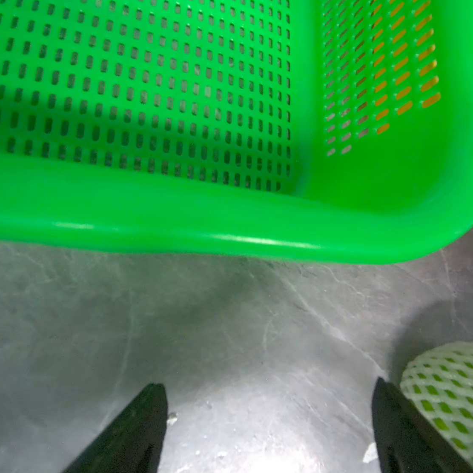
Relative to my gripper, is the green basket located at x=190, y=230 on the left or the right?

left

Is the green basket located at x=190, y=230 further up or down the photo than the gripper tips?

up

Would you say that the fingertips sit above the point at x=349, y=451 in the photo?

yes

